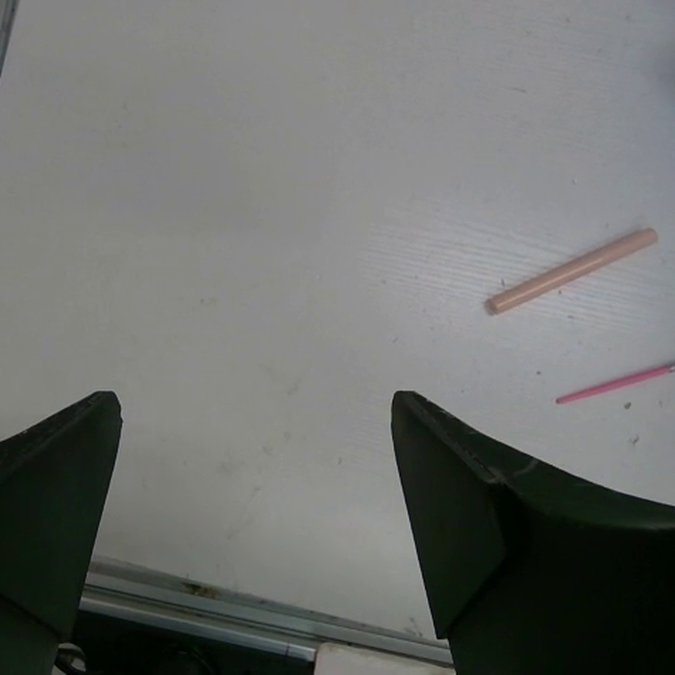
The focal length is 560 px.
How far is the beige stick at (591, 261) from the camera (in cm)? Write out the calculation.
Actual size ~ 13.9 cm
Edges: (488, 309), (656, 232)
Apparent size = sqrt((656 - 488)**2 + (309 - 232)**2) = 185 px
Depth = focal length * actual size / apparent size = 560 * 13.9 / 185 = 42.1 cm
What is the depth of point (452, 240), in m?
0.419
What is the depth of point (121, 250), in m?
0.427
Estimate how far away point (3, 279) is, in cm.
43.0
